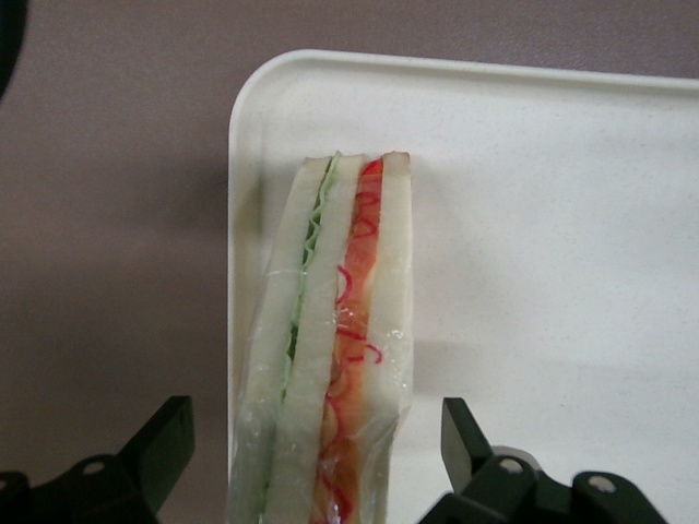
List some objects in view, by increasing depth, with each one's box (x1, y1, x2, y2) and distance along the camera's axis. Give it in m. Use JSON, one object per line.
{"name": "wrapped sandwich", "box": [228, 153, 413, 524], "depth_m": 0.116}
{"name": "white plastic tray", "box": [229, 51, 699, 524], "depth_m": 0.177}

